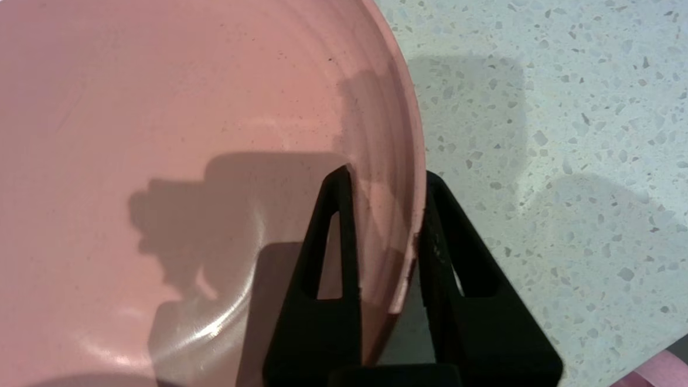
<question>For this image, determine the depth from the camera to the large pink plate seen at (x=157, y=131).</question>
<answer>15.0cm</answer>
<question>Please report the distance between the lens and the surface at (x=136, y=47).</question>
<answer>15.4cm</answer>
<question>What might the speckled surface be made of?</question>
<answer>Terrazzo or engineered stone</answer>
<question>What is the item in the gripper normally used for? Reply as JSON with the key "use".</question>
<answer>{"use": "holding or serving food"}</answer>
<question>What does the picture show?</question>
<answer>A black two-fingered gripper is at the rim of a glossy pink dish on a pale speckled surface, with shadows falling across both.</answer>
